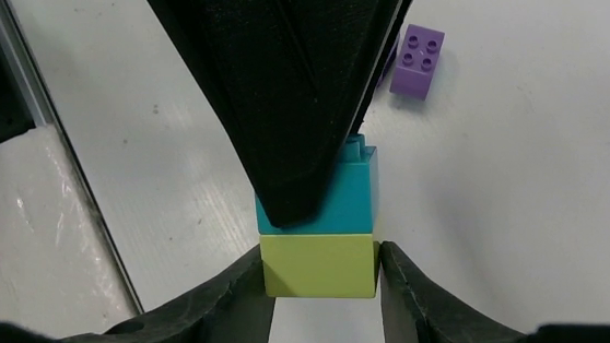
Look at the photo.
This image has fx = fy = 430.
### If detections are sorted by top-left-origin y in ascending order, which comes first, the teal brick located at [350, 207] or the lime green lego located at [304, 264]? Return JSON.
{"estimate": "the teal brick"}

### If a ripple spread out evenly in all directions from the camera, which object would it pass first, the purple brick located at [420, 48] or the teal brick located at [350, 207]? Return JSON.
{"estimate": "the teal brick"}

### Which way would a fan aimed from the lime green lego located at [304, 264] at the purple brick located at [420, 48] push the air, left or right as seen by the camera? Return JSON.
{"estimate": "right"}

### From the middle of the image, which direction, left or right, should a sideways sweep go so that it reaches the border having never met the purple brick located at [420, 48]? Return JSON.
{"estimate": "left"}

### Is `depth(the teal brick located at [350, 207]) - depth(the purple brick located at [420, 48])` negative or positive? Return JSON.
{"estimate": "negative"}

